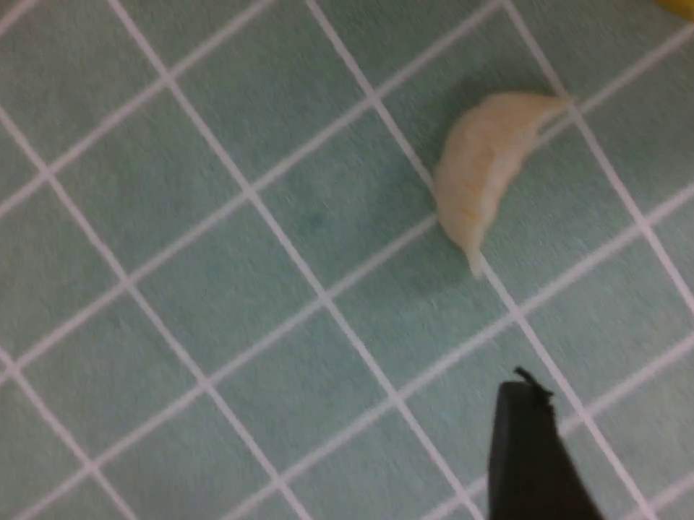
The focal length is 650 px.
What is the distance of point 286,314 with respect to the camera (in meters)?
0.213

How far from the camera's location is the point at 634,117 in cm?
20.2

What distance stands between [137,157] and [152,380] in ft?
0.238

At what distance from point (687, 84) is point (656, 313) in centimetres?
7.3

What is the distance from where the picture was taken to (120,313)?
8.44 inches

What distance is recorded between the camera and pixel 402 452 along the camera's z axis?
0.219 meters

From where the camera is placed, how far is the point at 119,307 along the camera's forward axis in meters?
0.214

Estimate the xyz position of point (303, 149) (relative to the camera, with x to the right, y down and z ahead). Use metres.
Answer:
(-0.013, -0.035, 0.206)

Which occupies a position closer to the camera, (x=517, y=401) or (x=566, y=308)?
(x=517, y=401)

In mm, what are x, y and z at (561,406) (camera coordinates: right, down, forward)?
(72, 49, 215)

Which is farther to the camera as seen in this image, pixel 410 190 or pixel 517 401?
pixel 410 190

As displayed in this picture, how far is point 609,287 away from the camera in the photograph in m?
0.210

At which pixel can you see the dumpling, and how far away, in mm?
(484, 167), 189 mm

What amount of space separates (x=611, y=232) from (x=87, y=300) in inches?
6.67

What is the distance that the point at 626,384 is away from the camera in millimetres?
214

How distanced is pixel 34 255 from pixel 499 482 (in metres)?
0.176

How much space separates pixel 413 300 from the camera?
0.695 feet
